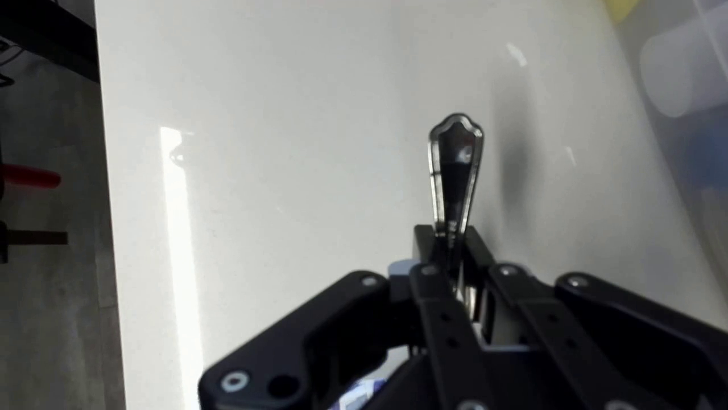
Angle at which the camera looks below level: 83°
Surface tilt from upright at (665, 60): 6°
